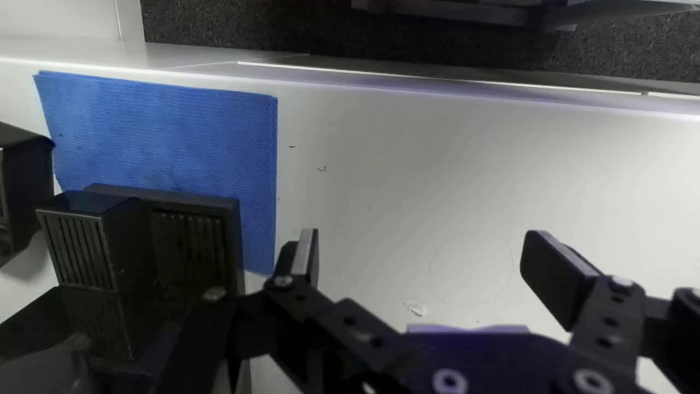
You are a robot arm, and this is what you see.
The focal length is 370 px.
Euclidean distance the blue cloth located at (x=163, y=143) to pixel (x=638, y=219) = 46.1 cm
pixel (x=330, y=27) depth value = 122.8 cm
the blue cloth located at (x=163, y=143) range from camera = 38.8 cm
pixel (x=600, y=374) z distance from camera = 6.9 cm
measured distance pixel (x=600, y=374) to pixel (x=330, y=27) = 130.3 cm
